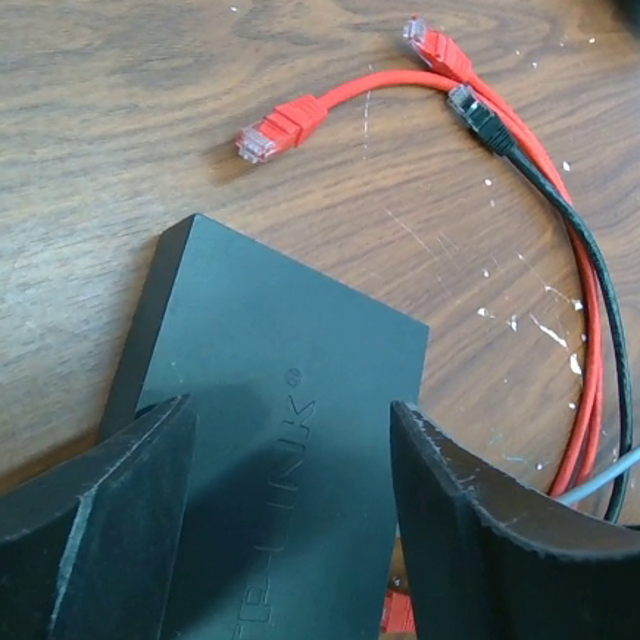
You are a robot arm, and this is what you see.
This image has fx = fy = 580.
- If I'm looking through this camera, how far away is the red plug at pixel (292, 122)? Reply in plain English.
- From the lens, the red plug at pixel (292, 122) is about 7.8 inches away.
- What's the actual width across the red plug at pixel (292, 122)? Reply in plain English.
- A gripper closing on the red plug at pixel (292, 122) needs an opening of about 0.6 inches.
